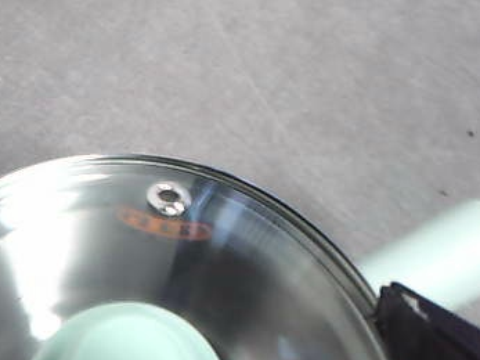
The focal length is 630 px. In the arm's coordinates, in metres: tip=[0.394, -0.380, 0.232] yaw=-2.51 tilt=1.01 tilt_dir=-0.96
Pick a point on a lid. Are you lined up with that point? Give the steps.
Lid: pixel (238, 330)
Where the gripper would land if lowered straight down: (159, 329)
Error right in the image: about 0.027 m
Error up in the image: about 0.025 m
Image right, in the arm's axes = (cos(yaw), sin(yaw)) = (cos(-2.51), sin(-2.51)) = (-0.807, -0.590)
Image up, in the arm's axes = (-sin(yaw), cos(yaw)) = (0.590, -0.807)
Move = error right * image right + error up * image up = 0.027 * (-0.807, -0.590) + 0.025 * (0.590, -0.807) = (-0.007, -0.036) m
Target = tip + move = (0.394, -0.380) + (-0.007, -0.036) = (0.387, -0.416) m
Length of the move = sqrt((-0.007)^2 + (-0.036)^2) = 0.037 m
Lined up (within 0.02 m)? 0.037 >= 0.02, so no
